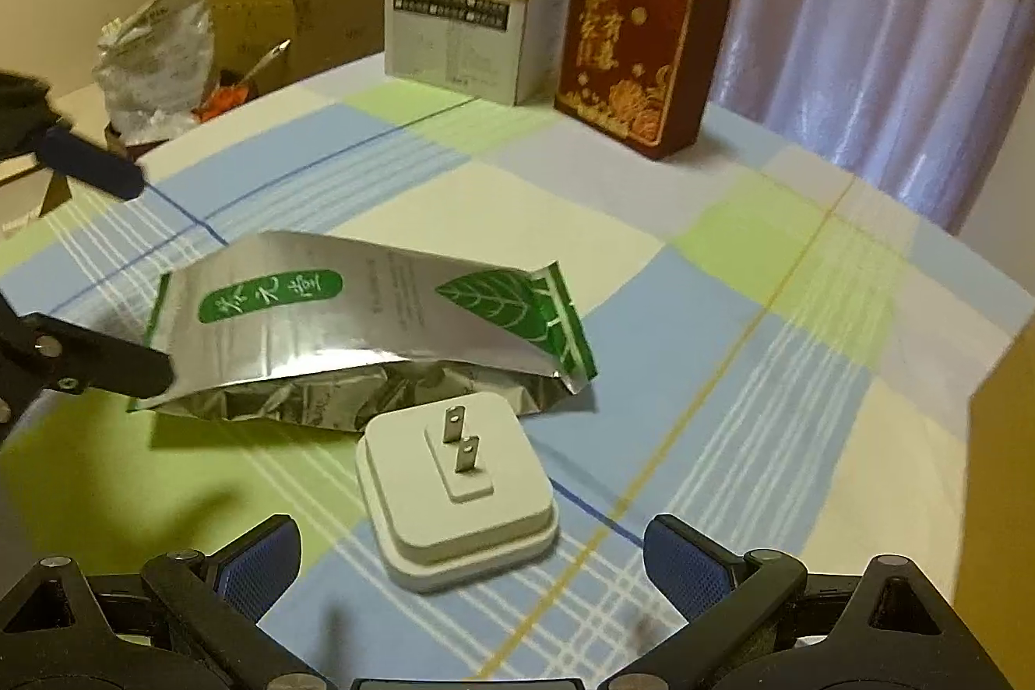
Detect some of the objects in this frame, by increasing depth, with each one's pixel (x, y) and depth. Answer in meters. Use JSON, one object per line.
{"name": "white power adapter", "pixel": [455, 491], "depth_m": 0.184}
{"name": "silver foil packet", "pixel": [308, 329], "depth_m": 0.212}

